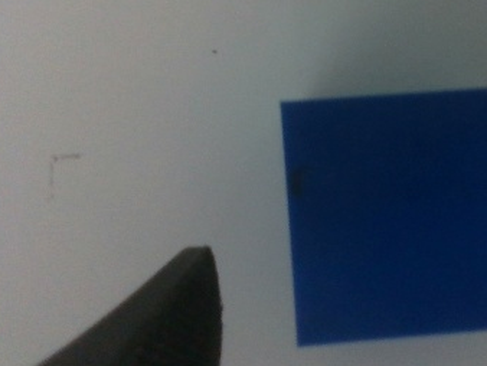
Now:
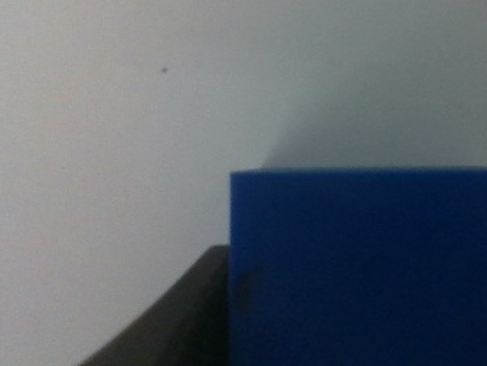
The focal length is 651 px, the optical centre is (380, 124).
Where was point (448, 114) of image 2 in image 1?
[463, 54]
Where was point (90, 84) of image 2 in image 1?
[165, 62]
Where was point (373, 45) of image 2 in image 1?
[393, 3]
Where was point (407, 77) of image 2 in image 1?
[424, 26]
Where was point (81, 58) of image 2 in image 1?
[155, 42]
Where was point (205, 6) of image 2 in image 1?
out of view
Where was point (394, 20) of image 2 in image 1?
out of view
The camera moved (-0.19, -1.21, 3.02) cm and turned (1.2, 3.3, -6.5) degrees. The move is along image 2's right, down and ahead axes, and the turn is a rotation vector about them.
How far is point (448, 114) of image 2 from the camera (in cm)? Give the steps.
In image 1: (463, 54)
Lens distortion: small
With the camera's turn undone = (463, 54) rotated by (-1.2, -3.3, 6.5) degrees = (432, 76)
Parallax in y = 76 - 114 = -38 px
Pixels from centre = 76 - 124 = -48 px
Depth = (focal length * move down - pixels from centre * move ahead) / parallax = (651 * (-1.21) - (-48) * 3.02) / (-38) = (-787.71 - (-144.96)) / (-38) = -642.75 / (-38) = 16.9 cm
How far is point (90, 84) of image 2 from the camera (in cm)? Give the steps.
In image 1: (165, 62)
Lens distortion: small
With the camera's turn undone = (165, 62) rotated by (-1.2, -3.3, 6.5) degrees = (131, 48)
Parallax in x = 131 - 90 = 41 px
Pixels from centre = 131 - 380 = -249 px
Depth = (focal length * move right - pixels from centre * move ahead) / parallax = (651 * (-0.19) - (-249) * 3.02) / 41 = (-123.69 - (-751.98)) / 41 = 628.29 / 41 = 15.3 cm
